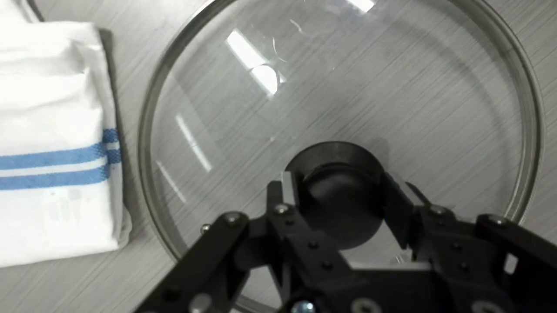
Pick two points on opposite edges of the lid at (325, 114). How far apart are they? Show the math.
Actual size ≈ 24.2 cm
Opposite edges: (140, 134), (539, 92)
Size in the image = √((539 − 140)² + (134 − 92)²) = 401 px
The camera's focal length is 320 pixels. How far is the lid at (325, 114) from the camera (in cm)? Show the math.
Depth = focal length × actual size / size in the image = 320 × 24.2 / 401 = 19.3 cm
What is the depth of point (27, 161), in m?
0.212
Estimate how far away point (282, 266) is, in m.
0.113
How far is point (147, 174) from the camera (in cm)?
21.5
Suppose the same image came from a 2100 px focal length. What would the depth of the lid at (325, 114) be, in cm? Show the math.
Depth = focal length × actual size / size in the image = 2100 × 24.2 / 401 = 126.7 cm
